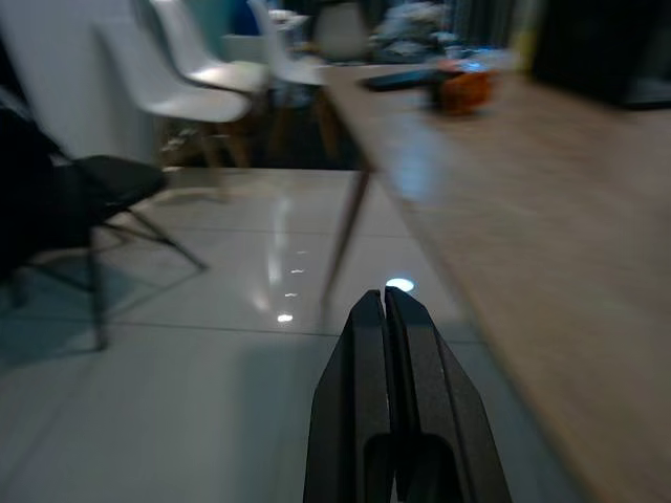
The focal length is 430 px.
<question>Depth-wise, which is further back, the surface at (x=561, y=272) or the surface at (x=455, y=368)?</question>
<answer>The surface at (x=561, y=272)</answer>
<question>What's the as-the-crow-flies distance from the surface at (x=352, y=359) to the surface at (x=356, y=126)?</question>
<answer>55.1 cm</answer>
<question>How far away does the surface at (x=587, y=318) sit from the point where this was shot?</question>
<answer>26.0 cm</answer>
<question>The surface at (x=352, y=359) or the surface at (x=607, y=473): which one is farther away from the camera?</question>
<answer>The surface at (x=607, y=473)</answer>
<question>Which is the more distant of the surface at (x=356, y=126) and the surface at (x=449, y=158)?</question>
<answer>The surface at (x=356, y=126)</answer>
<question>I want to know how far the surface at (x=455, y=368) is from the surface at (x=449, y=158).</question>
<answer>43.0 cm</answer>
